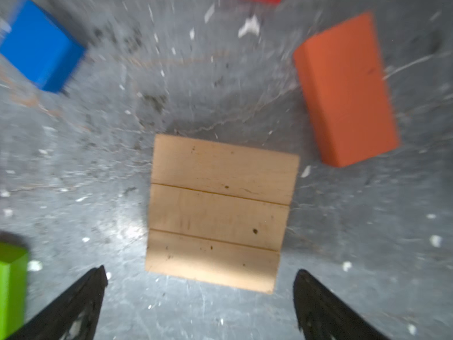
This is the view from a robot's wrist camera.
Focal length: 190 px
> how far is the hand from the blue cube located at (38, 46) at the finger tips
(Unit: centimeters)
About 13.3 cm straight-line.
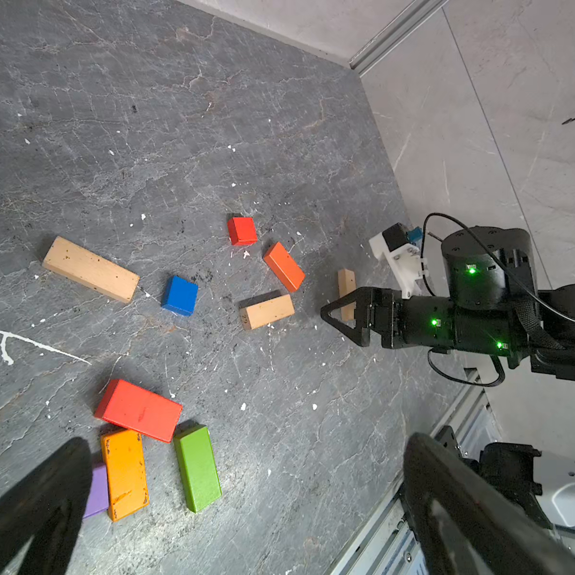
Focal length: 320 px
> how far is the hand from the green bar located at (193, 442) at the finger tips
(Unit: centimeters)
About 22.9 cm straight-line.
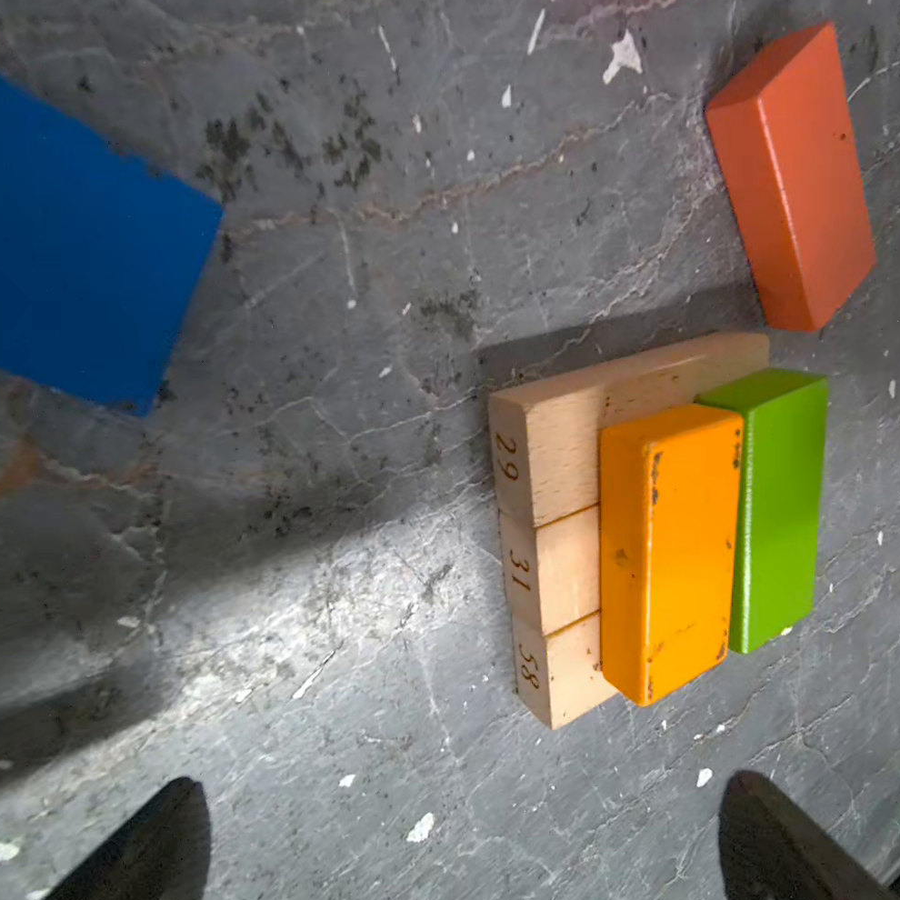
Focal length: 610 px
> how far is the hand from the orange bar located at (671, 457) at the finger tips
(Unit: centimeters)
About 7.2 cm straight-line.
